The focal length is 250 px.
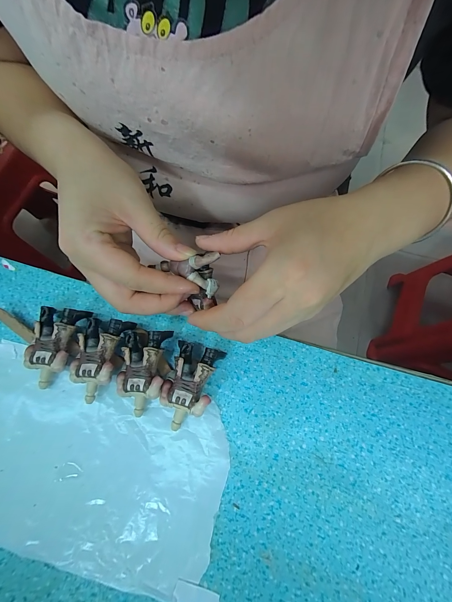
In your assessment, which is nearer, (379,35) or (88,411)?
(379,35)

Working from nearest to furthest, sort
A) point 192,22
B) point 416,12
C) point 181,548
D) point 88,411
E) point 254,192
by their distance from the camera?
1. point 416,12
2. point 192,22
3. point 181,548
4. point 88,411
5. point 254,192

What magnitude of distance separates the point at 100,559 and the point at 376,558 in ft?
0.570

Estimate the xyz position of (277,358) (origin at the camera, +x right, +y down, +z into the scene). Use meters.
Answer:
(0.041, 0.045, 0.199)

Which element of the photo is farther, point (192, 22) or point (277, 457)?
point (277, 457)

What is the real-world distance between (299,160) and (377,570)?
0.905ft

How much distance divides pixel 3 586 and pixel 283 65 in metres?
0.342

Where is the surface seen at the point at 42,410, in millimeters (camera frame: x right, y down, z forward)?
(-134, 80, 183)

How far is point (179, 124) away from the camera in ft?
0.530

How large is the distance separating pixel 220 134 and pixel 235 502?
0.242 meters

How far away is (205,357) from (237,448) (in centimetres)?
6.8

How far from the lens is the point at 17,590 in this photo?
5.93 inches

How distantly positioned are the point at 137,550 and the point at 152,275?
0.173 meters

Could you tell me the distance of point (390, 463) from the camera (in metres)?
0.176

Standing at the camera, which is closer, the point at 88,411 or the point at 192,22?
the point at 192,22

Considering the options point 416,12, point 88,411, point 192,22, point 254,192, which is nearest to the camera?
point 416,12

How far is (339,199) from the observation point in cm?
16.0

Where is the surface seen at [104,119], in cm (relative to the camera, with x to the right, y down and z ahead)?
(-8.6, -12.9, 17.8)

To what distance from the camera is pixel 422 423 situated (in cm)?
18.5

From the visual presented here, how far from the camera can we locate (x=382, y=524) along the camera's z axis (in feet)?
0.536

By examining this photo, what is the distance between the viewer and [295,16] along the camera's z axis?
12.0 cm

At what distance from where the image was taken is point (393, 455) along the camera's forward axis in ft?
0.583

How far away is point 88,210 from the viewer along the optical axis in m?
0.151
